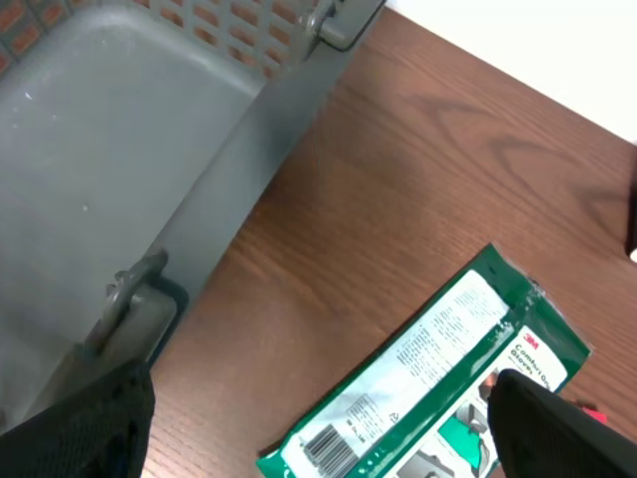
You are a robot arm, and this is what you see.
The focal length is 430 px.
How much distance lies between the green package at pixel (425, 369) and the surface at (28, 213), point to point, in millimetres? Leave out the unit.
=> 360
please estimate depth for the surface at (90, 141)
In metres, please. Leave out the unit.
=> 0.374
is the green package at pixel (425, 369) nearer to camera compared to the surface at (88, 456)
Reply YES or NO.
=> NO.
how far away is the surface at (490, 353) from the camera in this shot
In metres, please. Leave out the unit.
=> 0.385
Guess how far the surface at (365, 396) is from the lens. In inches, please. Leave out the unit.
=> 14.3
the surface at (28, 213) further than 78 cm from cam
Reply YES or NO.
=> NO.
